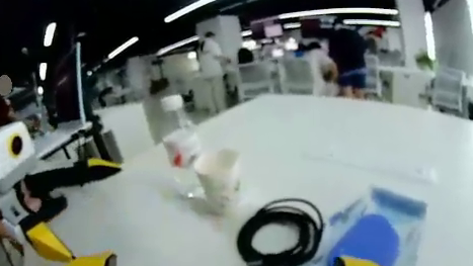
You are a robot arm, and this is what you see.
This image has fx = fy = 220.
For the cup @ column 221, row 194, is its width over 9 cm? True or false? false
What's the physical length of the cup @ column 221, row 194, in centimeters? 9.4 cm
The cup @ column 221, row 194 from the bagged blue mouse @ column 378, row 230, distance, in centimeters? 21.8 cm
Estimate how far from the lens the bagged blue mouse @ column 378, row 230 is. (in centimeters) 20.5 cm
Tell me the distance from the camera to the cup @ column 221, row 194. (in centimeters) 29.7 cm
